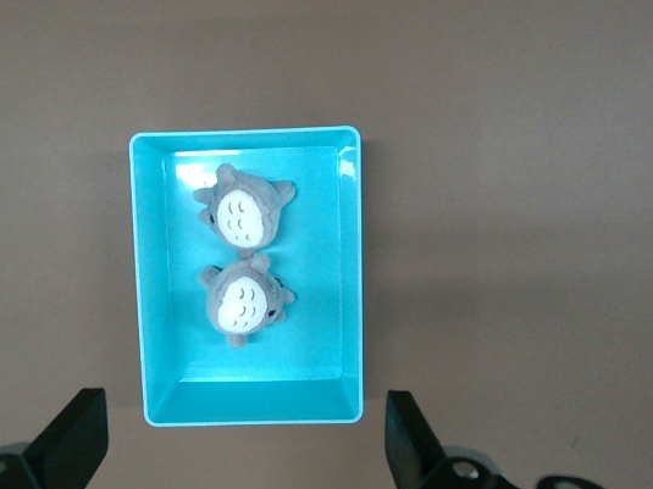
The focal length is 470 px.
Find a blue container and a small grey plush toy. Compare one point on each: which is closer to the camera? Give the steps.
Blue container: pixel (294, 373), depth ≈ 61.8 cm
Small grey plush toy: pixel (245, 298), depth ≈ 53.7 cm
Comparison: 53.7 < 61.8
Closer to the camera: small grey plush toy
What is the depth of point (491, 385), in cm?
61.5
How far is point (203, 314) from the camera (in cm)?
61.3
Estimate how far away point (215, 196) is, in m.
0.544
